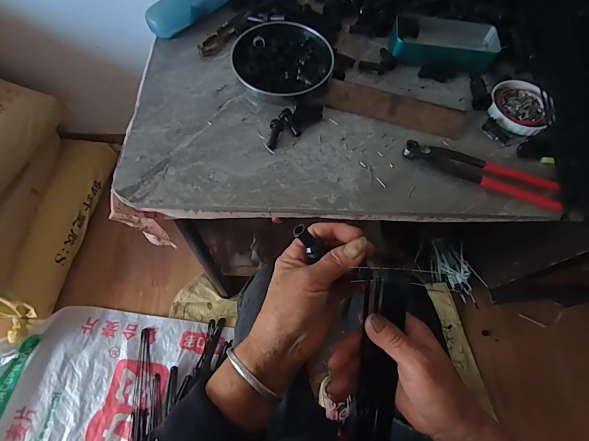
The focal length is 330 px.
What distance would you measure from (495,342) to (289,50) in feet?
3.696

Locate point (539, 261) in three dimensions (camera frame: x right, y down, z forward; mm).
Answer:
(634, 106, 856)

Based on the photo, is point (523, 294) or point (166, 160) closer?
point (166, 160)

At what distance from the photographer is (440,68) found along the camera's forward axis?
0.492m

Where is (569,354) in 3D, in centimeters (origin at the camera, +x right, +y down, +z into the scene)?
(91.5, 44.6, 109.9)

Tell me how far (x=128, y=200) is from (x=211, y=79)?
0.703ft

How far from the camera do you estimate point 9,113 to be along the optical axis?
2.959 feet

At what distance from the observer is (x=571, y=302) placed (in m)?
1.114

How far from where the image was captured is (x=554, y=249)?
80.4 cm

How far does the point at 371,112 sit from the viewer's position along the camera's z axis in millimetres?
451

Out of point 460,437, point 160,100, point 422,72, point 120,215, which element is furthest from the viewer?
point 422,72

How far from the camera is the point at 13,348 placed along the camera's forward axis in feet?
3.064

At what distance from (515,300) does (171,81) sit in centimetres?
126.5

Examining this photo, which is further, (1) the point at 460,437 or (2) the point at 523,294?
(2) the point at 523,294

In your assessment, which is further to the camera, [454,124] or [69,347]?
[69,347]

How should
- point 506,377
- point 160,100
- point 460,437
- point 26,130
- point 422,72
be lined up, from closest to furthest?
1. point 460,437
2. point 160,100
3. point 422,72
4. point 26,130
5. point 506,377

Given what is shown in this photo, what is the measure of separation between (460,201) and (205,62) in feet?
1.344

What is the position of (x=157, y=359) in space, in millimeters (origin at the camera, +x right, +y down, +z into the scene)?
(-415, 420, 1001)

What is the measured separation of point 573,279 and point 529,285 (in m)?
0.138

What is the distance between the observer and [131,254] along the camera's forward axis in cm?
113.7

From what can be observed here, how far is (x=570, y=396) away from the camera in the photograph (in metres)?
1.059

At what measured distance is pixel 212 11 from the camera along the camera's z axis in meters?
0.529

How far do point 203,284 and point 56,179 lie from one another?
1.997 ft
